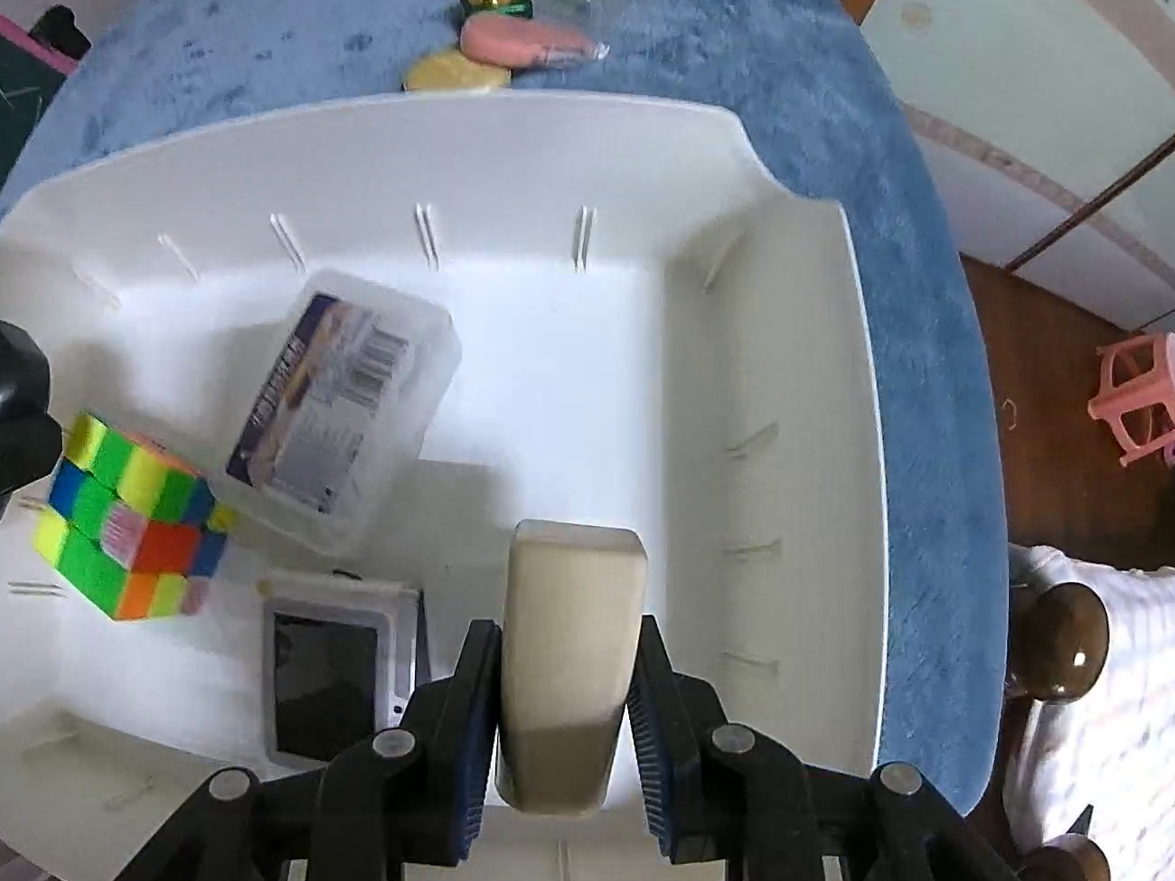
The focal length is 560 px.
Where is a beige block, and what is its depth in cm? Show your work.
Pixel: (570, 649)
Endpoints: (501, 664), (631, 677)
Span in the image = √((631 - 501)² + (677 - 664)²) = 131 px
Actual span ≈ 2.2 cm
Depth = focal length · actual span / span in the image = 560 · 2.2 / 131 = 9.4 cm
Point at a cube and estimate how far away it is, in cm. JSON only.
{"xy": [132, 531], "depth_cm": 13.0}
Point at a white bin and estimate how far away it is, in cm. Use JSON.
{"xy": [792, 360], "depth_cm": 15.2}
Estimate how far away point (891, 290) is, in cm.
21.4
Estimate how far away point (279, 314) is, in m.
0.195
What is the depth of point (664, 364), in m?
0.200
